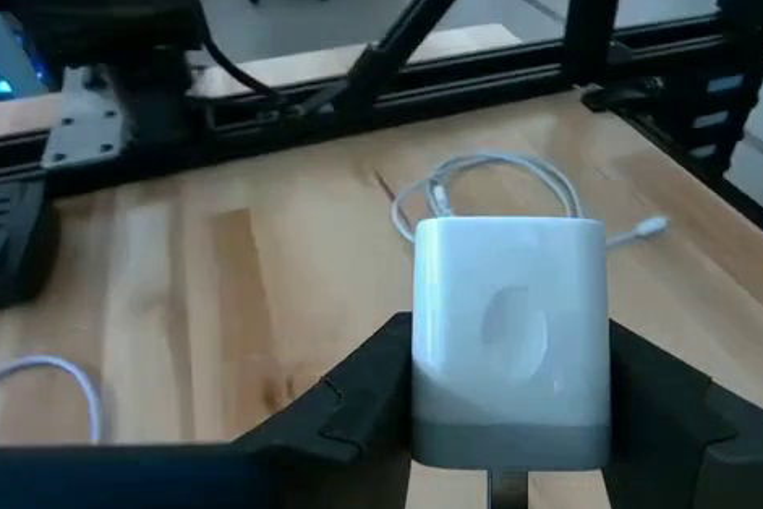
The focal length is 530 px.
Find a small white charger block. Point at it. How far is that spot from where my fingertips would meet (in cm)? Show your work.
Where the fingertips would meet: pixel (502, 333), depth ≈ 11.0 cm
Small white charger block: pixel (509, 341), depth ≈ 8.0 cm
Forward = object depth − fingertip depth = 8.0 − 11.0 = -3.0 cm
Right of the fingertips ≈ -0.2 cm
Down from the fingertips ≈ -0.4 cm
Straight-line distance = √(forward² + right² + down²) = √((-3.0)² + (-0.2)² + (-0.4)²) = 3.0 cm
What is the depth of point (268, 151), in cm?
41.7
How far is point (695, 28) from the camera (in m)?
0.551
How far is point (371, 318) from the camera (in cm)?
29.7
